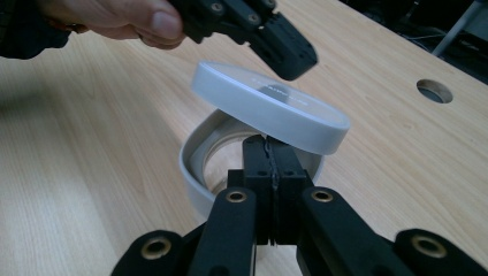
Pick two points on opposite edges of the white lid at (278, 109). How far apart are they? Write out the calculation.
Actual size ≈ 6.5 cm
Edges: (195, 71), (341, 139)
Size in the image = √((341 - 195)² + (139 - 71)²) = 161 px
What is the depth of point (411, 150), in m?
0.29
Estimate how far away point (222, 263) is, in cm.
5.0
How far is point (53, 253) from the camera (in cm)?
19.5
